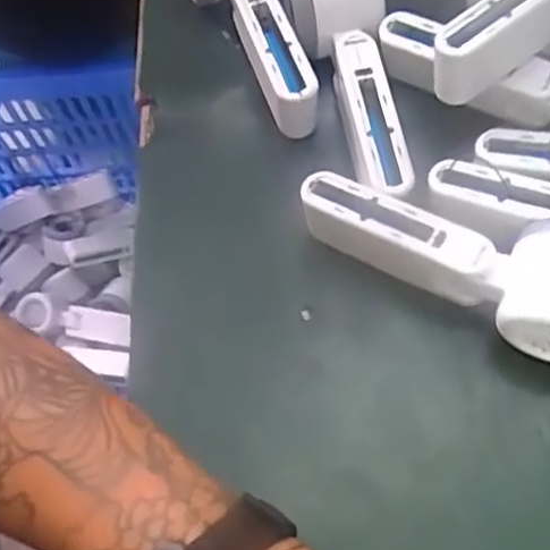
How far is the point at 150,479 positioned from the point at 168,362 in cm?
13.7

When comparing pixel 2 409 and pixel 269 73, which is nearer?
pixel 2 409

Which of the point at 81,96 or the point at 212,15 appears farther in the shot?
the point at 81,96

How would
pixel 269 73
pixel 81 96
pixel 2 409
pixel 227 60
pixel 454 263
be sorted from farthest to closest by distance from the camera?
pixel 81 96 > pixel 227 60 > pixel 269 73 > pixel 454 263 > pixel 2 409

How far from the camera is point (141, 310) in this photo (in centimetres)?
45.0

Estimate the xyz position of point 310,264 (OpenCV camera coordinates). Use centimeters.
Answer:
(1.9, -0.6, 41.6)

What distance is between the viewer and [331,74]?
1.486 ft

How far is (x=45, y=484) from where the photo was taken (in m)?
0.31

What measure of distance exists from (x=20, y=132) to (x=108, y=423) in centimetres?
70.7

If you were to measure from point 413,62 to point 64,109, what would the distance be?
56.5 cm

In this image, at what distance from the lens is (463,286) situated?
38.0 centimetres

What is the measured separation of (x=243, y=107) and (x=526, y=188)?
0.18 meters

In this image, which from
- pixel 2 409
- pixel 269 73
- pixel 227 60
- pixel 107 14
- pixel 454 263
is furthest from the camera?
pixel 107 14

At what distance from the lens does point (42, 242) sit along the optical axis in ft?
3.30

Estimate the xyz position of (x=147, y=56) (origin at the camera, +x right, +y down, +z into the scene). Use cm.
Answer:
(-7.7, -13.3, 46.7)

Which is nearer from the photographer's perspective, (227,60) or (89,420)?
(89,420)

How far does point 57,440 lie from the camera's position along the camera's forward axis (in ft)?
1.03

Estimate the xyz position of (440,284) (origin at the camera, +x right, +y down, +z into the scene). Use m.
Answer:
(0.083, 0.004, 0.385)

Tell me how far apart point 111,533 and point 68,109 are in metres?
0.68

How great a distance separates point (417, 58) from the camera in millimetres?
429

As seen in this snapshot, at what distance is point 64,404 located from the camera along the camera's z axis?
0.32 meters

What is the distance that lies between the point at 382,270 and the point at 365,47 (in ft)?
0.40

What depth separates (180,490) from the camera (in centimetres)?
30.5
